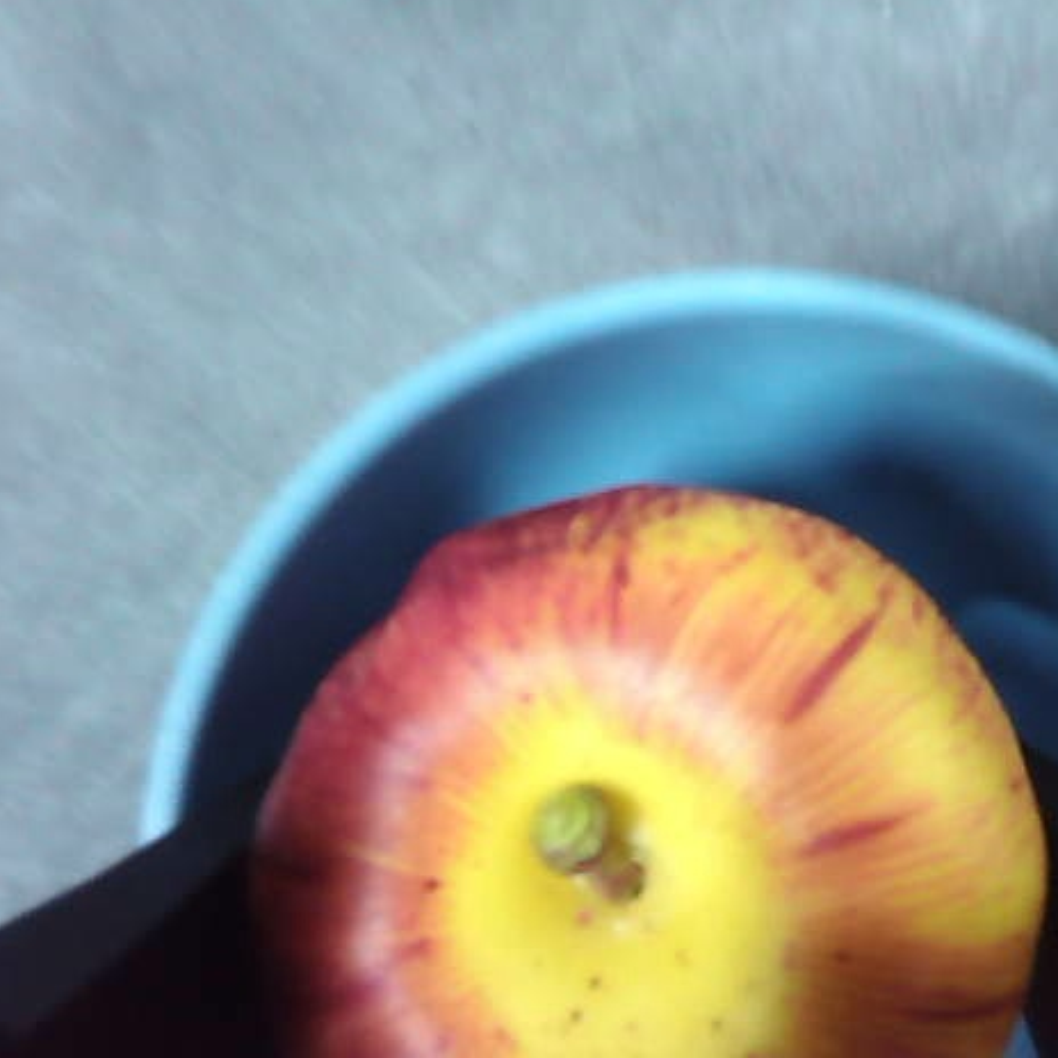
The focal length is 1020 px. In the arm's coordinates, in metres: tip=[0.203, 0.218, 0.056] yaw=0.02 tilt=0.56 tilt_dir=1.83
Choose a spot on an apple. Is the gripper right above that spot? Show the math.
Apple: pixel (662, 783)
Where the gripper would land: (664, 754)
Gap right in the image ≈ 0.006 m
Gap up in the image ≈ 0.002 m
Image right, in the arm's axes = (cos(yaw), sin(yaw)) = (cos(0.02), sin(0.02)) = (1.000, 0.020)
Image up, in the arm's axes = (-sin(yaw), cos(yaw)) = (-0.020, 1.000)
Move = gap right * image right + gap up * image up = 0.006 * (1.000, 0.020) + 0.002 * (-0.020, 1.000) = (0.006, 0.002) m
Target = tip + move = (0.203, 0.218) + (0.006, 0.002) = (0.209, 0.220) m
Distance to move = sqrt(0.006^2 + 0.002^2) = 0.006 m
Lined up (within 0.02 m)? 0.006 < 0.02, so yes
